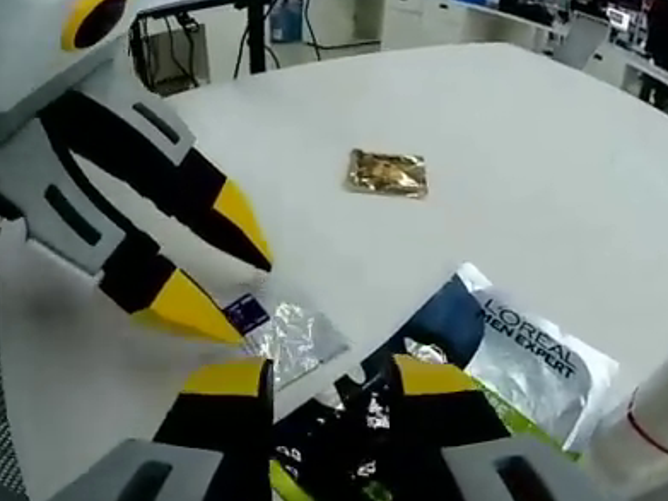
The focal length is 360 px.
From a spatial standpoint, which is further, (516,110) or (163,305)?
(516,110)

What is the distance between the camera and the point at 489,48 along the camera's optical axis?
0.755 m

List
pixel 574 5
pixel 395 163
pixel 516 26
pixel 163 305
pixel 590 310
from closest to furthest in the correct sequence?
pixel 163 305, pixel 590 310, pixel 395 163, pixel 516 26, pixel 574 5

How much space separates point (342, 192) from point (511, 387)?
18.1cm

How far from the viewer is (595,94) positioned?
1.839 feet

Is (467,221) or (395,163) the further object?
(395,163)

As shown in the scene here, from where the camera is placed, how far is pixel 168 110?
5.80 inches

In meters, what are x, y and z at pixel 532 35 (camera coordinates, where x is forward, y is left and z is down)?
(2.020, -1.490, -1.532)

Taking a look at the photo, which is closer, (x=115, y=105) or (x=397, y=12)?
(x=115, y=105)

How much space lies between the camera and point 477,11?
6.488ft

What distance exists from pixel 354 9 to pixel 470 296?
3800mm

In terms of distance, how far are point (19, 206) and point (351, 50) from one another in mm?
3764

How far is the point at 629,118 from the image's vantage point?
0.477m

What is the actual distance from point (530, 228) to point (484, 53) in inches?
25.85

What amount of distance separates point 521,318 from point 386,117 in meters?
0.271

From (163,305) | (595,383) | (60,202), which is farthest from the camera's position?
(595,383)

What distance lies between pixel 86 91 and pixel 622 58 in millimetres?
2407

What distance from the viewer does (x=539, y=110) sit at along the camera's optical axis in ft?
1.431

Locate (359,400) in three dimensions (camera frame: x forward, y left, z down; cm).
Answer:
(15.2, -1.1, 6.8)

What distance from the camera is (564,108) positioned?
457 millimetres

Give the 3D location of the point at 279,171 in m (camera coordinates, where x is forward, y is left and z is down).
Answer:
(0.288, 0.045, -0.064)

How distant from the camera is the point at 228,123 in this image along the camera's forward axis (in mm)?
354

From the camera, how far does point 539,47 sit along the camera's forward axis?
7.051 feet
